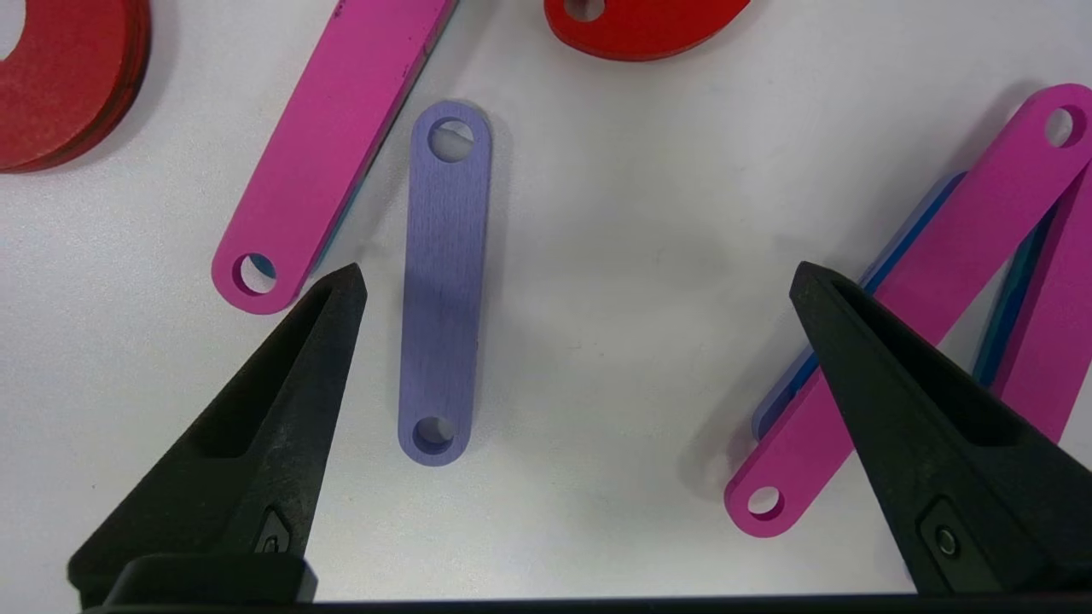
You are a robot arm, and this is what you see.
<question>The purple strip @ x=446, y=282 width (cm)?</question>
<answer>1.9 centimetres.</answer>
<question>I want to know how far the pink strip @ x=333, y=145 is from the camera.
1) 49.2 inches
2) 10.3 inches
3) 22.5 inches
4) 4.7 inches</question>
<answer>4)</answer>
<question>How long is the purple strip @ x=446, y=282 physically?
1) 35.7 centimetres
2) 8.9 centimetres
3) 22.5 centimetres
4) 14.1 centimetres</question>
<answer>2)</answer>
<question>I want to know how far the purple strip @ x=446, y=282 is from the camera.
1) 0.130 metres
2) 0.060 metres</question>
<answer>1)</answer>
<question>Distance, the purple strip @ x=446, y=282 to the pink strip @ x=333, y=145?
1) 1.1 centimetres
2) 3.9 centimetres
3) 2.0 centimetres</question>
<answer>2)</answer>
